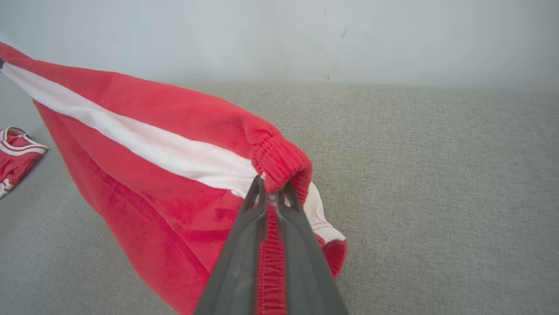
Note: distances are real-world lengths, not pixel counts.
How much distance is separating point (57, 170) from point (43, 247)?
0.121 m

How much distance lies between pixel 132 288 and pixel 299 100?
0.882 ft

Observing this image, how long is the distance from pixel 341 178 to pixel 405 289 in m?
0.096

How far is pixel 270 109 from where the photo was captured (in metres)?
0.287

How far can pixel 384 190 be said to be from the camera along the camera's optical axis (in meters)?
0.188

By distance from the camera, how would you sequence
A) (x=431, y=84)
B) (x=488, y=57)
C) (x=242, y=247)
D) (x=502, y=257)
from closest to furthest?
(x=242, y=247), (x=502, y=257), (x=488, y=57), (x=431, y=84)

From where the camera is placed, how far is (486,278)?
0.457 feet

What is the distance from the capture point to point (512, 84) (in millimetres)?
357

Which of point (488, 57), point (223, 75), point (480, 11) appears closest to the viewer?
point (480, 11)

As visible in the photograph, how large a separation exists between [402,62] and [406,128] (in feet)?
0.766

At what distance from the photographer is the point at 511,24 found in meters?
0.290

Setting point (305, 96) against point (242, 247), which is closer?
point (242, 247)

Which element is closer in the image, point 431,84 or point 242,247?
point 242,247

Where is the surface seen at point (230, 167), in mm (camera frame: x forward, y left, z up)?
(125, 28, -7)

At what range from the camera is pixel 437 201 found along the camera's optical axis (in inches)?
6.90

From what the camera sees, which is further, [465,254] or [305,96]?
[305,96]

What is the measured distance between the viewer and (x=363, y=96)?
27.7 centimetres

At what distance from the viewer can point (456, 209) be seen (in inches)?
6.64

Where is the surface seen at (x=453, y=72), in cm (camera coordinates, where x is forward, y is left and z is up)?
(37.4, -31.6, 15.0)

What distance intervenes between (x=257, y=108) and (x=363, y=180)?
167 mm

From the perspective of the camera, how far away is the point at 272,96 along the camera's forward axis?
1.010 ft

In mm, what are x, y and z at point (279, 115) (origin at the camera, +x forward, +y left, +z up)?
(274, -2, 52)

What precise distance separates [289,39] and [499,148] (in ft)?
1.190
